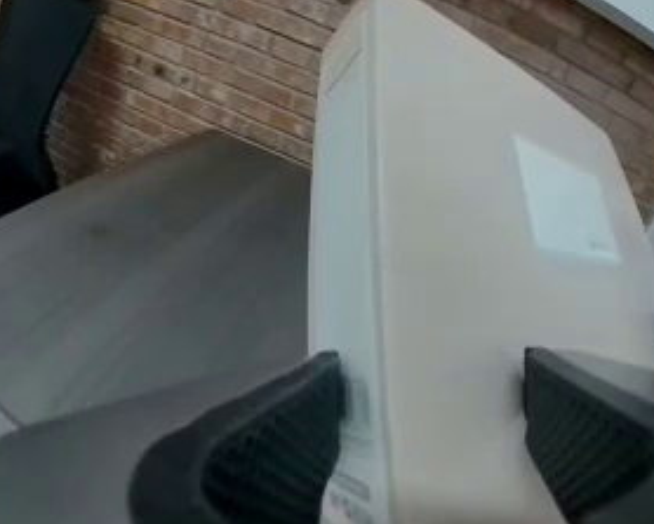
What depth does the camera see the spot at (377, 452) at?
3 in

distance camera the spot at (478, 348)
4 in

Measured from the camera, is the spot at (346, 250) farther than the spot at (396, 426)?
yes

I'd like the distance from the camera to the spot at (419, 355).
4 in

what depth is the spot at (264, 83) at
34 in

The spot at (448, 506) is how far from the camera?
3 in

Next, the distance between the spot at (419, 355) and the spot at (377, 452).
1 in

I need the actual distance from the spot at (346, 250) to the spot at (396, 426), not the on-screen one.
2 in

